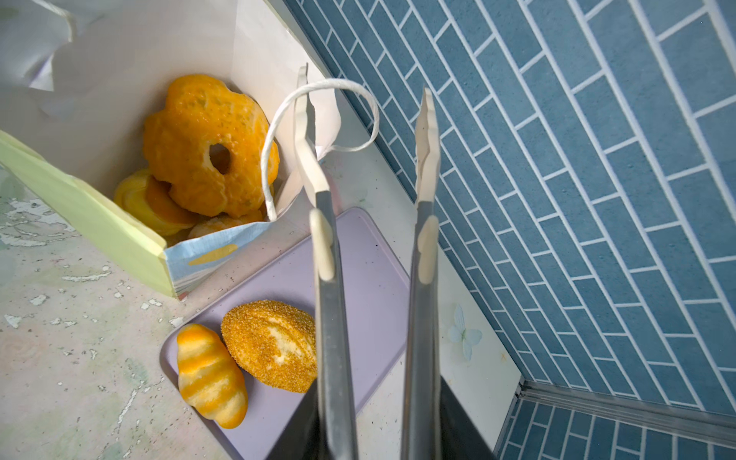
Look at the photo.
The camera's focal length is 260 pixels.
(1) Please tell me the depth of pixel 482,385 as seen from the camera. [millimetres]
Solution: It's about 608 mm away.
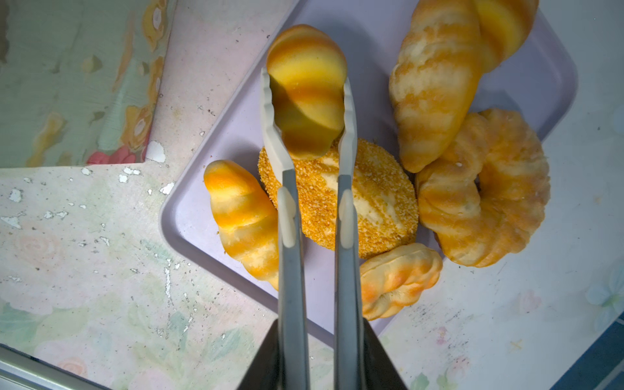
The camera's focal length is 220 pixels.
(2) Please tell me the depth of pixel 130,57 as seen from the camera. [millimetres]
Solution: It's about 150 mm away.
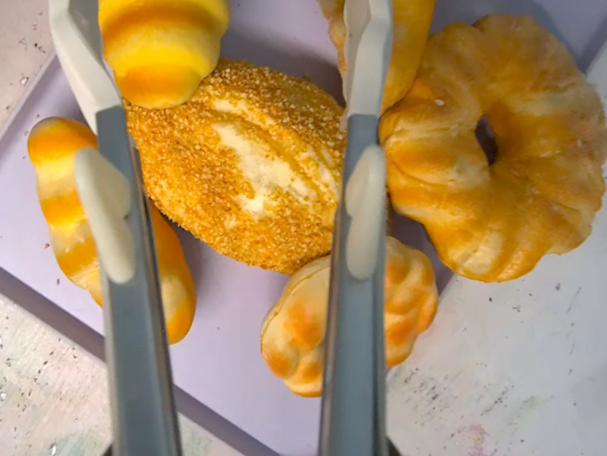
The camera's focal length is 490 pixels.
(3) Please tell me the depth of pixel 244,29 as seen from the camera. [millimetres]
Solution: It's about 286 mm away.
